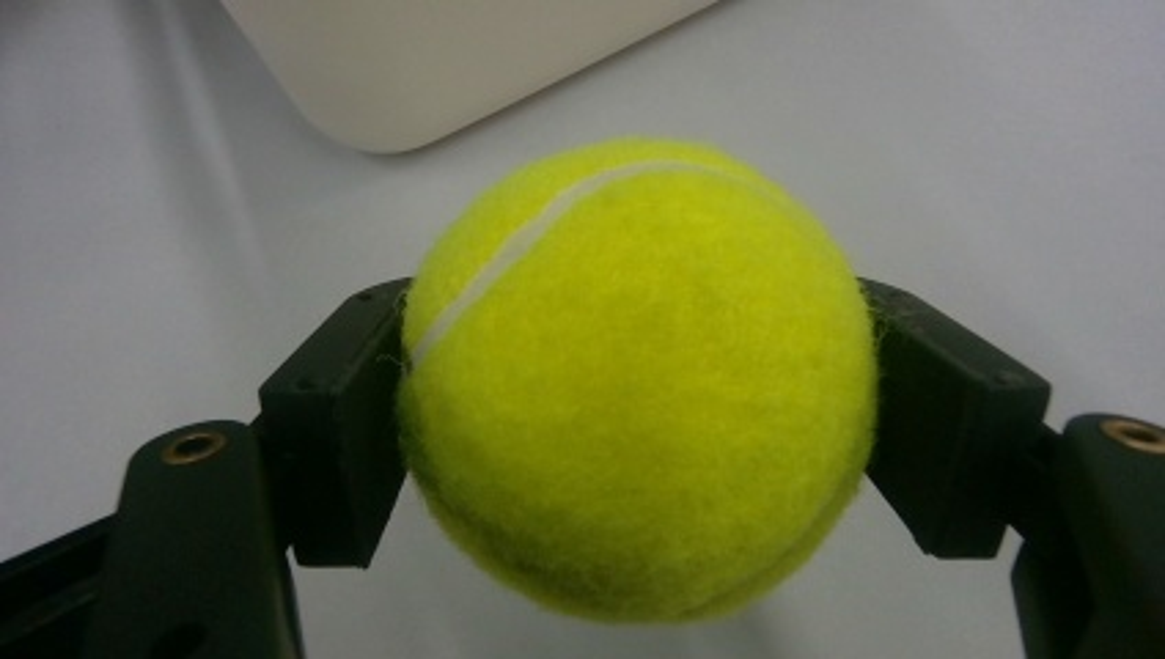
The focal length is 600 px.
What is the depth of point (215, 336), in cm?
18.5
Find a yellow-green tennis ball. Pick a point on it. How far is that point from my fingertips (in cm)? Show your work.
Where the fingertips would meet: at (628, 363), depth ~ 11.2 cm
Yellow-green tennis ball: at (636, 385), depth ~ 7.1 cm
Forward = object depth - fingertip depth = 7.1 - 11.2 = -4.1 cm
Right of the fingertips ~ -0.2 cm
Down from the fingertips ~ 0.0 cm
Total distance = sqrt(forward**2 + right**2 + down**2) = sqrt((-4.1)**2 + (-0.2)**2 + 0.0**2) = 4.1 cm
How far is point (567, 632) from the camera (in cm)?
14.5
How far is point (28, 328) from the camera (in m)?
0.191
